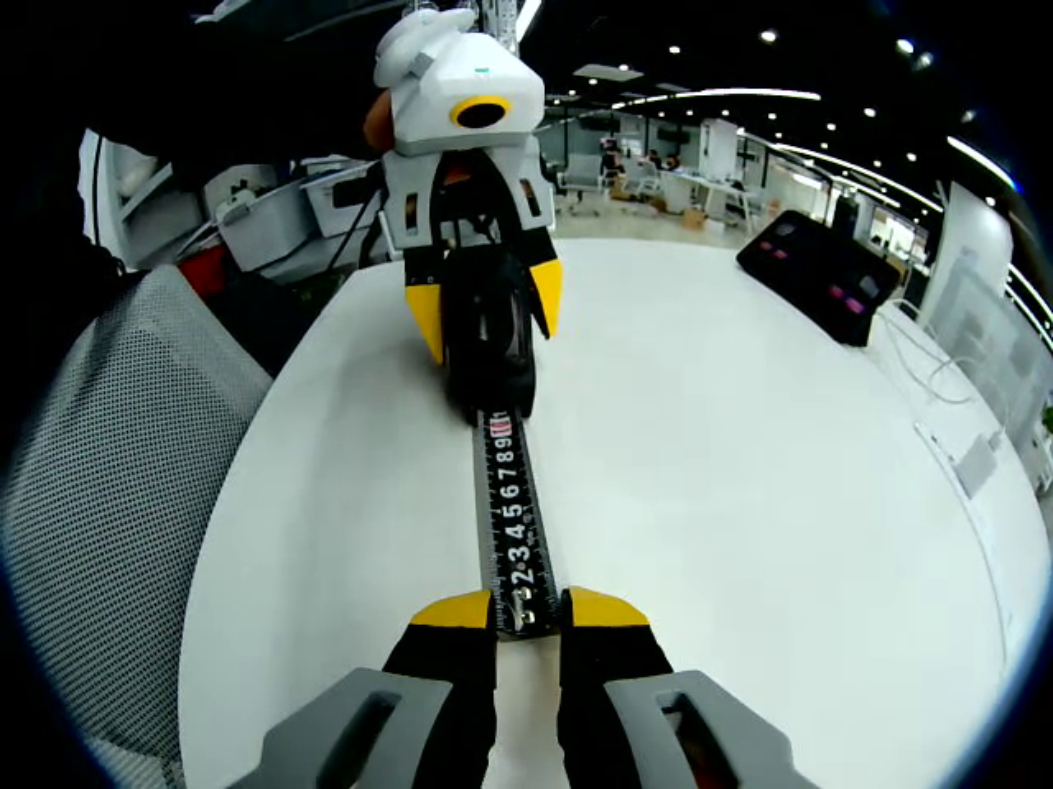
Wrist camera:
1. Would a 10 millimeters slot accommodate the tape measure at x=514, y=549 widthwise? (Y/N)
N
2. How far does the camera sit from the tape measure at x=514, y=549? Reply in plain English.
The tape measure at x=514, y=549 sits about 129 millimeters away.
